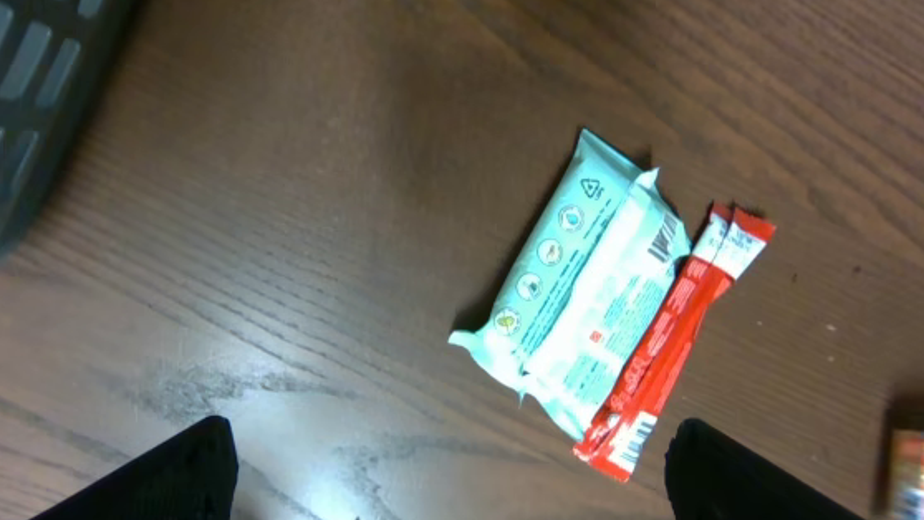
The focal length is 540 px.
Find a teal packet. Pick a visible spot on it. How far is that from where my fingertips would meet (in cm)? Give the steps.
Where the fingertips would meet: at (441, 448), depth ~ 9.5 cm
Teal packet: at (593, 272), depth ~ 25.3 cm
Ahead = object depth - fingertip depth = 25.3 - 9.5 = 15.8 cm
Right of the fingertips ~ 7.0 cm
Down from the fingertips ~ -2.7 cm
Total distance = sqrt(ahead**2 + right**2 + down**2) = sqrt(15.8**2 + 7.0**2 + (-2.7)**2) = 17.5 cm
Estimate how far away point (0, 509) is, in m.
0.26
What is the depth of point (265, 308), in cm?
26.1
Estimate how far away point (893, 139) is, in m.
0.29
